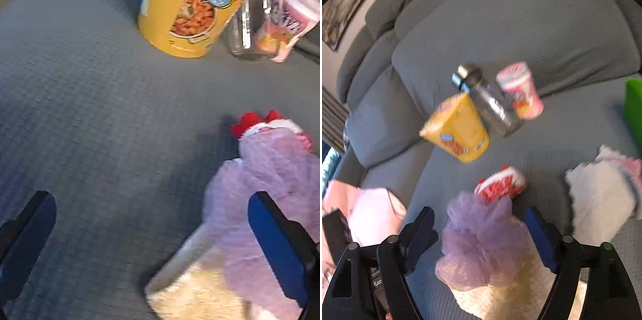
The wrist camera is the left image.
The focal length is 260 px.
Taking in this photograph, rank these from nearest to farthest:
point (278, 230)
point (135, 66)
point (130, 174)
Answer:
point (278, 230), point (130, 174), point (135, 66)

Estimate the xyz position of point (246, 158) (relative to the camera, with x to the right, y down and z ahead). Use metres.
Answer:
(0.054, 0.000, 0.158)

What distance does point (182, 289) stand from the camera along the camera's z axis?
0.433ft

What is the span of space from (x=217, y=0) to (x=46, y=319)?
24.9 cm

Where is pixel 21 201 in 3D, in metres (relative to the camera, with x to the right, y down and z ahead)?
(-0.081, 0.027, 0.140)

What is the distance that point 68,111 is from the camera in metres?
0.177

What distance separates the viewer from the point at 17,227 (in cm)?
8.1

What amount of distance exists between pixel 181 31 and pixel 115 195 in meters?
0.155

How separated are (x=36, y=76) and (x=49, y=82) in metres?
0.012

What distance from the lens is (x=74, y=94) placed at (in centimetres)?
18.5

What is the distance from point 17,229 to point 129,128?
12.1 centimetres

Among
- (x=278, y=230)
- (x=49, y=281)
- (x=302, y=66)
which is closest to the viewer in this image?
(x=278, y=230)

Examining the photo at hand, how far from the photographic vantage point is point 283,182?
0.143 meters

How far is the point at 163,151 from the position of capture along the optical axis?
0.619ft

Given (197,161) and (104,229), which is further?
(197,161)

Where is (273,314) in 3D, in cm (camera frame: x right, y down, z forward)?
(6.6, 9.4, 12.6)

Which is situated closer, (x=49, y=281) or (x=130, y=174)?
(x=49, y=281)

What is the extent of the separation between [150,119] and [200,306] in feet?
0.445

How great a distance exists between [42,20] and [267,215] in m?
0.246

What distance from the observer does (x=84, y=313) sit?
0.404 ft

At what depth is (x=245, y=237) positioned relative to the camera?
0.134m

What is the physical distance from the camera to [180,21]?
0.682 feet
